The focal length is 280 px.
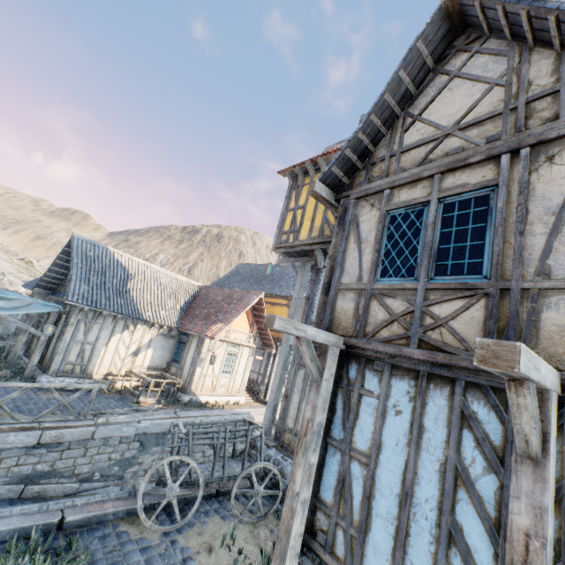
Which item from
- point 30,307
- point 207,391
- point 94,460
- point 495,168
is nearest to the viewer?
point 495,168

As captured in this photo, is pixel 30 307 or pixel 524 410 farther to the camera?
pixel 30 307

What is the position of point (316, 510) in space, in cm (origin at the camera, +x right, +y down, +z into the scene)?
(52, 352, 436)

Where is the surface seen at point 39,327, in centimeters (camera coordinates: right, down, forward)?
(-1168, 214, 1356)

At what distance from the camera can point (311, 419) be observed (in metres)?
4.33

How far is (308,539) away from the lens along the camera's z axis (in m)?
4.25

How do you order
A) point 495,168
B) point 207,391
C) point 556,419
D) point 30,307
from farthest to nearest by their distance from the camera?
1. point 207,391
2. point 30,307
3. point 495,168
4. point 556,419

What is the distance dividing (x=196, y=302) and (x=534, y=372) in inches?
664

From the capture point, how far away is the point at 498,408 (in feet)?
10.3

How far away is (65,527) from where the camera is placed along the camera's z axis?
4703mm

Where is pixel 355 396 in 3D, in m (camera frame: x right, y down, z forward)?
(1.15, 1.80, 4.45)

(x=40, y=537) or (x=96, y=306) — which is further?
(x=96, y=306)

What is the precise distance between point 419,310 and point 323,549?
3679 mm

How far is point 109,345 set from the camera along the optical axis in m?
13.0

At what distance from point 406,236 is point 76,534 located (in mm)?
7260

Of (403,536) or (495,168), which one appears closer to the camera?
(403,536)

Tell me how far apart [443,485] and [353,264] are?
333cm

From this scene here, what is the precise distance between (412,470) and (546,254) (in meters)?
2.98

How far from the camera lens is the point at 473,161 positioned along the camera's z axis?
404 cm

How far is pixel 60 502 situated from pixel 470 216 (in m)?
8.34

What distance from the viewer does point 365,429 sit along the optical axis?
4195 mm

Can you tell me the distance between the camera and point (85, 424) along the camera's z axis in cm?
857

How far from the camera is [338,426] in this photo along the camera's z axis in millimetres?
4547
